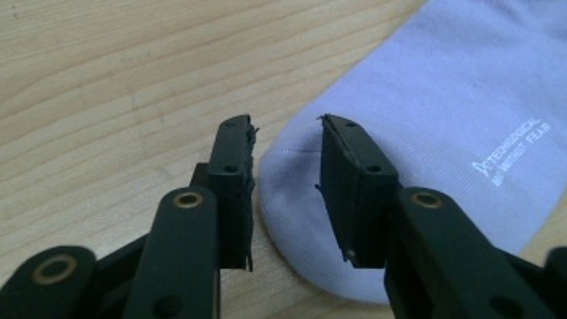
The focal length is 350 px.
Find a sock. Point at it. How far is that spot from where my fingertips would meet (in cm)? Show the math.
Where the fingertips would meet: pixel (281, 148), depth ~ 11.4 cm
Sock: pixel (468, 94), depth ~ 13.7 cm
Forward = object depth - fingertip depth = 13.7 - 11.4 = 2.3 cm
Right of the fingertips ~ 7.6 cm
Down from the fingertips ~ -1.9 cm
Distance = sqrt(forward**2 + right**2 + down**2) = sqrt(2.3**2 + 7.6**2 + (-1.9)**2) = 8.2 cm
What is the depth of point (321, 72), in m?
0.146
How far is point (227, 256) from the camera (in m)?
0.076
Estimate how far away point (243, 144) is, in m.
0.084
